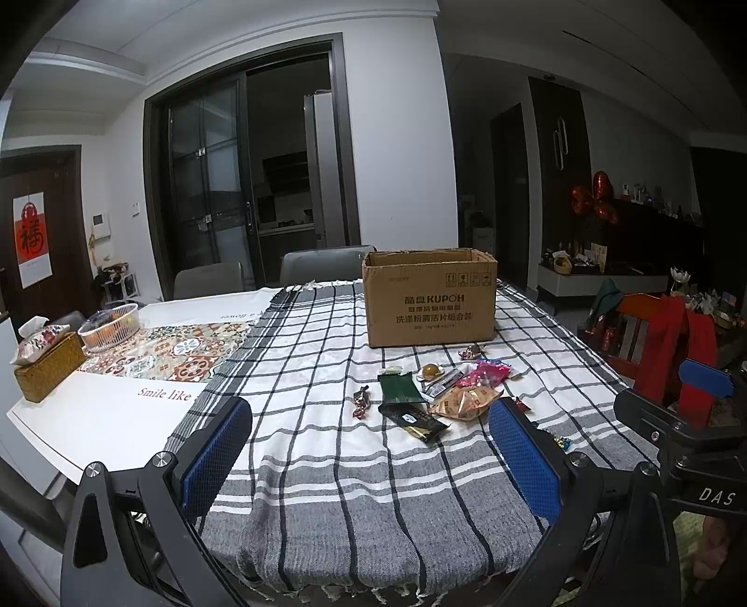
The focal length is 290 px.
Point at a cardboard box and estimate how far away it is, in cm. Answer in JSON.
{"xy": [430, 299], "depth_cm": 48.0}
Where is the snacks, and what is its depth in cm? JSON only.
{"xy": [434, 390], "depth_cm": 37.6}
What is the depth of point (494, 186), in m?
3.297
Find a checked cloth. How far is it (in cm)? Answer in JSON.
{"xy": [327, 490], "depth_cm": 25.2}
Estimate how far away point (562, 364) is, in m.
0.404
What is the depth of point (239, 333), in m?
0.652
